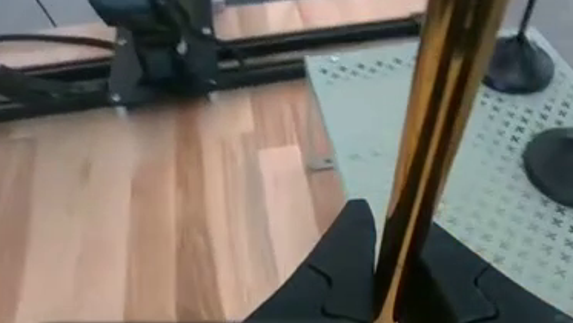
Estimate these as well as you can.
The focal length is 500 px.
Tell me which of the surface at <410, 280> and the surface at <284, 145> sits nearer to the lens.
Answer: the surface at <410, 280>
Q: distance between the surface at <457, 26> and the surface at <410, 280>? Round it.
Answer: about 4 cm
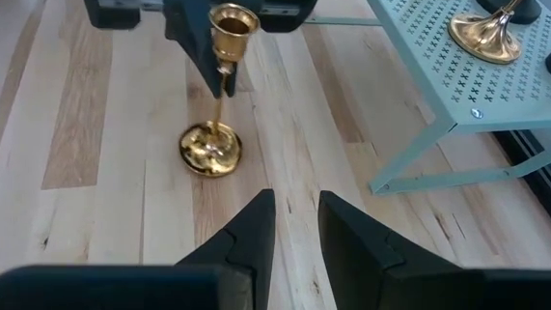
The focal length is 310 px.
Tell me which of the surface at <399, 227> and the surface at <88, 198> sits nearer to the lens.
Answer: the surface at <88, 198>
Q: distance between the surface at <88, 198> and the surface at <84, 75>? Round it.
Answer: about 16 cm
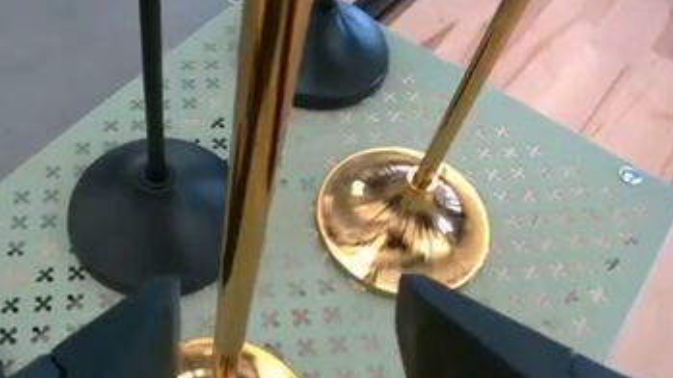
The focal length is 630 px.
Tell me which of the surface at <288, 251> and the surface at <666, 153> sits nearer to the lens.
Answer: the surface at <288, 251>
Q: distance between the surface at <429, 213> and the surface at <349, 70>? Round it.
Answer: about 8 cm
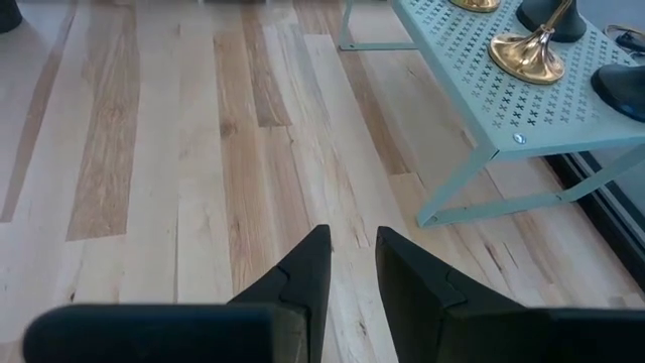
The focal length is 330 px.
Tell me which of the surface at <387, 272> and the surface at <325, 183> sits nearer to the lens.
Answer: the surface at <387, 272>
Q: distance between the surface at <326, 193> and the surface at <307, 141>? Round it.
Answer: about 7 cm
